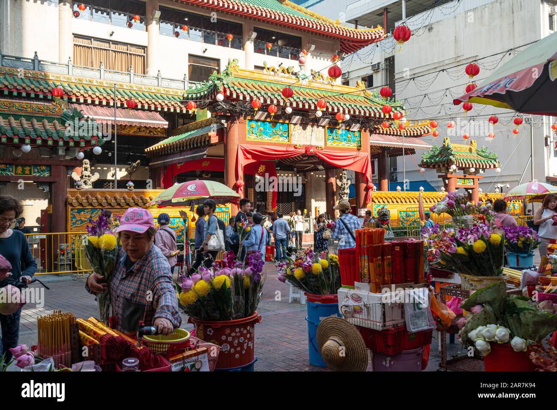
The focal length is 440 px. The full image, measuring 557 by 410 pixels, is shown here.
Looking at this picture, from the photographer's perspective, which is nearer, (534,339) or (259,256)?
(534,339)

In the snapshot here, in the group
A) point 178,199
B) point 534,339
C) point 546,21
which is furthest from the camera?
point 546,21

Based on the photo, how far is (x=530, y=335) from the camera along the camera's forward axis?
9.65ft

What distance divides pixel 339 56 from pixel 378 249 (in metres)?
22.7

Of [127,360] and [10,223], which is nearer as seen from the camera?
[127,360]

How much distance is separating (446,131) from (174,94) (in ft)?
59.1

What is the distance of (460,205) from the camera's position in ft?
18.6

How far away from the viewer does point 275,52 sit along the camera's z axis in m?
22.0

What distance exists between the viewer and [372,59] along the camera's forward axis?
103 feet

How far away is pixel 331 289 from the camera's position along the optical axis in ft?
15.7

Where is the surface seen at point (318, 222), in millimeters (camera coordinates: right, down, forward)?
(1352, 614, 15133)

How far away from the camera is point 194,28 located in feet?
65.7

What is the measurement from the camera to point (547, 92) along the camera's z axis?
4598mm

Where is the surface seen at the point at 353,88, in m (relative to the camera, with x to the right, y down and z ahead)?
(2.88, -4.48, 17.00)

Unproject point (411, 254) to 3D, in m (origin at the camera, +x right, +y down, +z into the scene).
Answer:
(1.13, 0.42, 3.78)

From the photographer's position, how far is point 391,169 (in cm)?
3023

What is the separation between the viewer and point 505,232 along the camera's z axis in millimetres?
9656

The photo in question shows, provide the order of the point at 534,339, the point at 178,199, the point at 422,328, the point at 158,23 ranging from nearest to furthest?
the point at 534,339 → the point at 422,328 → the point at 178,199 → the point at 158,23

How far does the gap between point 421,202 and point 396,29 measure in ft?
12.1

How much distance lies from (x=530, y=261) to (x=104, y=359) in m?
10.2

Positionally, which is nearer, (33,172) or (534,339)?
(534,339)

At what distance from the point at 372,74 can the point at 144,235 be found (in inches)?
1228

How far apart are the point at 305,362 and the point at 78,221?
911 cm
